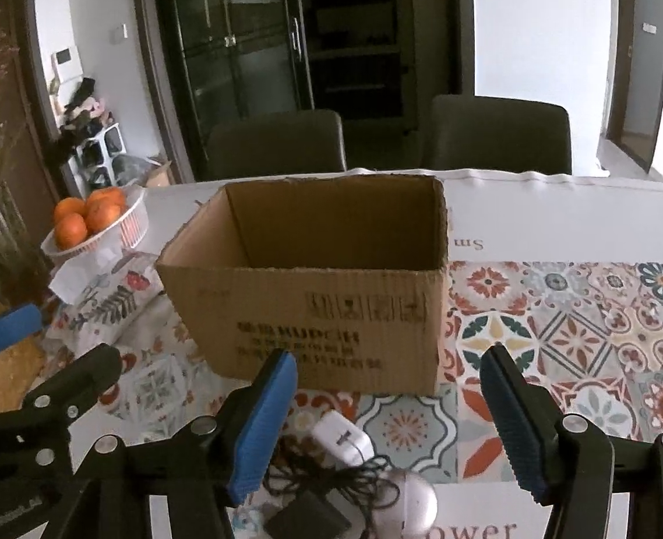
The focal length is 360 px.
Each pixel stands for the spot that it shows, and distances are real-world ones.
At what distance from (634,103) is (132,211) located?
3845mm

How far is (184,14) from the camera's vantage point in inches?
52.82

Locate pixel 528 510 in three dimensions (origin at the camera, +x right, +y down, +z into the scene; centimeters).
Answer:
(14.2, 18.9, 19.9)

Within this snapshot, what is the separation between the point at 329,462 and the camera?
9.47 inches

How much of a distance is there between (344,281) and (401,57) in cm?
155.6

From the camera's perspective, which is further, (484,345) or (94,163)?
(94,163)

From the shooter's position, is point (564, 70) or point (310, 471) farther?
point (564, 70)

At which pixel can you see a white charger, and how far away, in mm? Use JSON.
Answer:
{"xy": [342, 437], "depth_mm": 246}

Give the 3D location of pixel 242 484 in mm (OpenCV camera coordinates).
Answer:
(-21, 47, 67)

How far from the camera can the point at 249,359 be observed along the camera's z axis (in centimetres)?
31.8

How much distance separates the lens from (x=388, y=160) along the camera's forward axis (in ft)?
5.774

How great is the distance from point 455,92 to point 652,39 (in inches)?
99.19

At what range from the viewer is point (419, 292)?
0.217m

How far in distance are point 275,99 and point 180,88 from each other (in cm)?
54.9

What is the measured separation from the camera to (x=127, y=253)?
0.475 metres

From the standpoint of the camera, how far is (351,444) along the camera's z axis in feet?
0.789

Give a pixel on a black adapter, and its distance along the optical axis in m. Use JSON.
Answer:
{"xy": [307, 524], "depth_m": 0.206}

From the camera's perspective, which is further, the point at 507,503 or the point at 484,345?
the point at 484,345

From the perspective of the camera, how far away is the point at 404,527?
197mm
